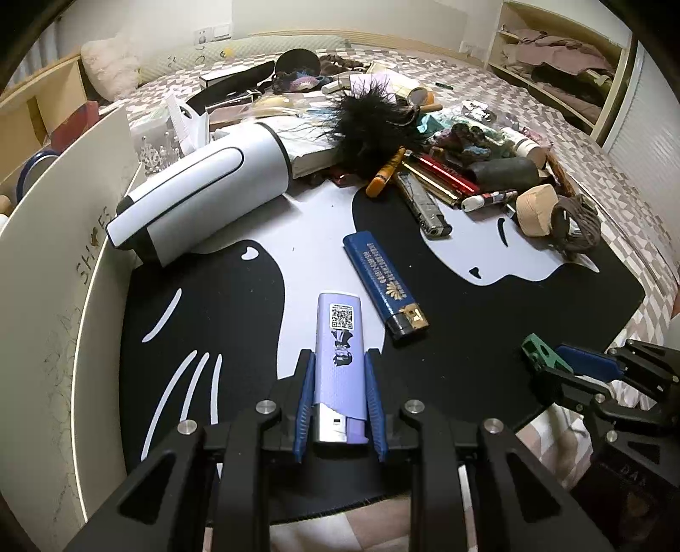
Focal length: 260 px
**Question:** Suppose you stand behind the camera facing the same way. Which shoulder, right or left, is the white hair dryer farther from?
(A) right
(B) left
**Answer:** (A)

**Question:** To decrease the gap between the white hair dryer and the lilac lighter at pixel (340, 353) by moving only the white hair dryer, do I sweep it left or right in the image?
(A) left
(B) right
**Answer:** (B)

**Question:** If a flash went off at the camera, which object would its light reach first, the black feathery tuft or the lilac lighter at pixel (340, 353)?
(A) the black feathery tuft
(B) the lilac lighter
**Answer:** (B)

